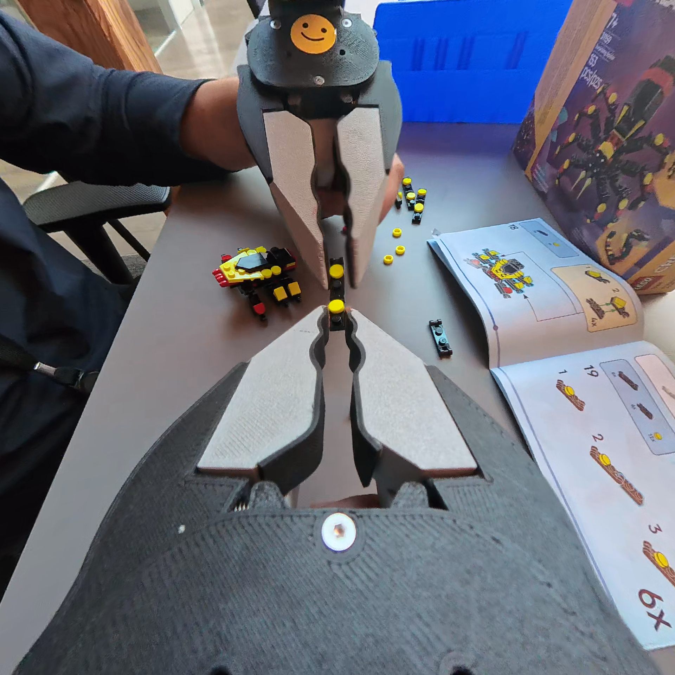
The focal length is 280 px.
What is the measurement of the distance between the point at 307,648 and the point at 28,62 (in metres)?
0.446

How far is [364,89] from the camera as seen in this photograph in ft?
0.534

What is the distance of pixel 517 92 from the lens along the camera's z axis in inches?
11.88

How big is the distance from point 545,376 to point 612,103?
0.187m

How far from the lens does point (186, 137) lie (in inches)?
11.45

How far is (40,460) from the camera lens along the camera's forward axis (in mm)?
258

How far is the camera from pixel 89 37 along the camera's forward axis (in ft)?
2.255

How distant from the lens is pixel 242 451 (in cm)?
6.8

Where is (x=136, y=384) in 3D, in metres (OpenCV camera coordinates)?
(-0.147, 0.035, 0.208)

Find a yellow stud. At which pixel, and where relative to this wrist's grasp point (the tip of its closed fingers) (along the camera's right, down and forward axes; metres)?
(335, 306), offset (0.000, -0.002, -0.008)

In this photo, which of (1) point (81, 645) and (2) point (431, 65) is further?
(2) point (431, 65)

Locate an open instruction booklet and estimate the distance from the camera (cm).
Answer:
[548,291], 19.1 cm

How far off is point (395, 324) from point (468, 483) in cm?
15.8

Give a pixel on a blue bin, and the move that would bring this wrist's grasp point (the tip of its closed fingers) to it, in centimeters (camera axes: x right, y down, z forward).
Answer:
(456, 74), offset (12.6, -26.5, 14.7)

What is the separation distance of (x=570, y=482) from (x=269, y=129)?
251mm

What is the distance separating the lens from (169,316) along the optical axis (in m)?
0.237

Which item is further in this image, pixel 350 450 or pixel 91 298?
pixel 91 298

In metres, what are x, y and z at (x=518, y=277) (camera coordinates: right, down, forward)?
(0.130, -0.043, 0.204)

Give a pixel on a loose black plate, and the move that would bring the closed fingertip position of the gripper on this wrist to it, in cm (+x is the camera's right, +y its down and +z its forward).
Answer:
(440, 338), offset (7.2, 1.5, 4.5)

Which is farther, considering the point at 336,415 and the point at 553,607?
the point at 336,415

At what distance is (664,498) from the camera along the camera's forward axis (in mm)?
145
